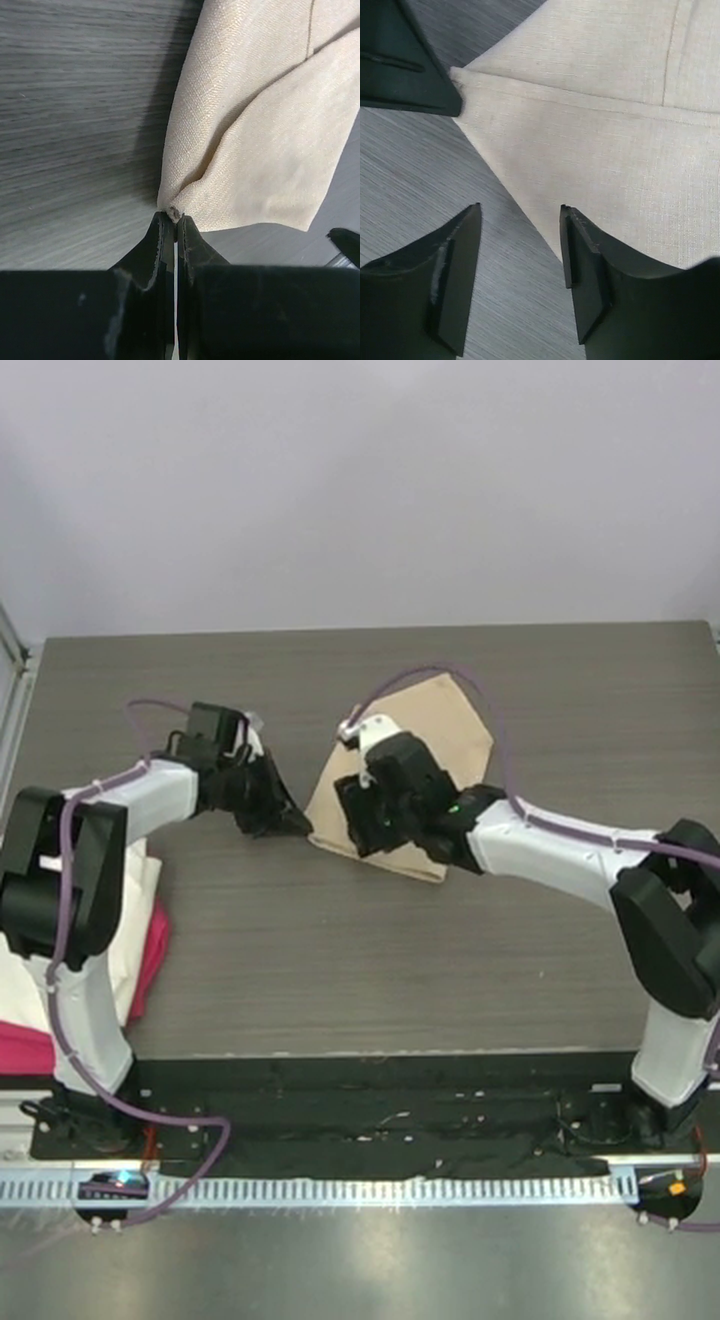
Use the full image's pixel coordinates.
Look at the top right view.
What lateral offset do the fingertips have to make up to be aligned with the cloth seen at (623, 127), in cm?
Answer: Around 7.2 cm to the right.
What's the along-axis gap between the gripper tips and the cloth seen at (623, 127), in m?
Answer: 0.084 m.
